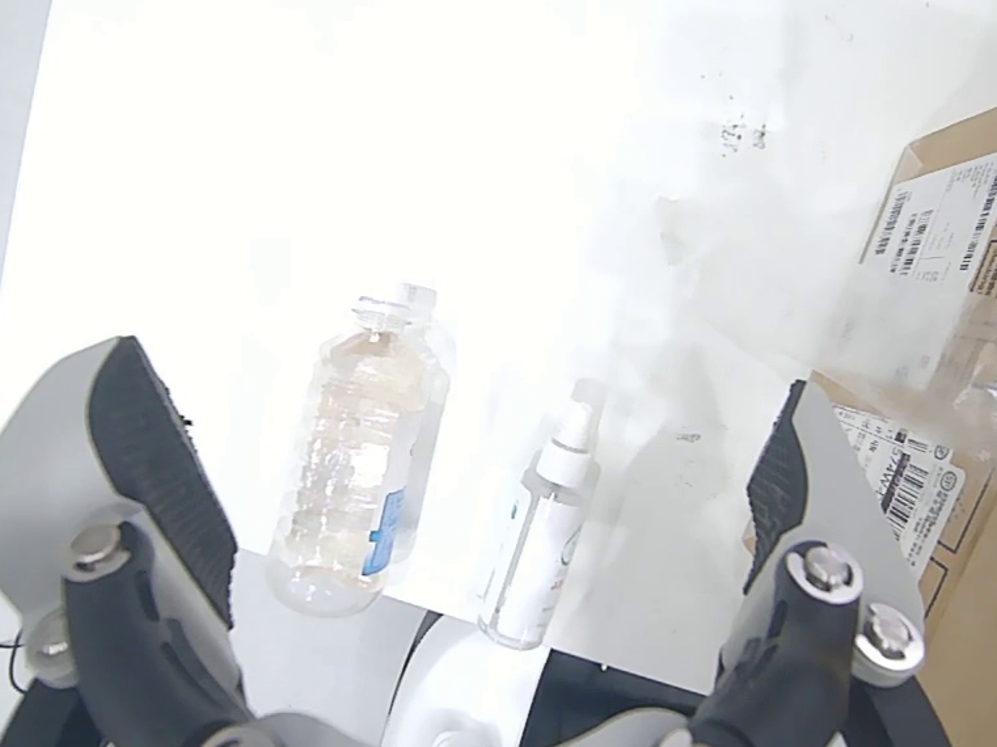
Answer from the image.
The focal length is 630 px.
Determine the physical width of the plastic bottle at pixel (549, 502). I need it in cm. 3.9 cm
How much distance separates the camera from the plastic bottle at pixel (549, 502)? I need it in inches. 13.0 in
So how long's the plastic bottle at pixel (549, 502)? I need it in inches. 5.5 in
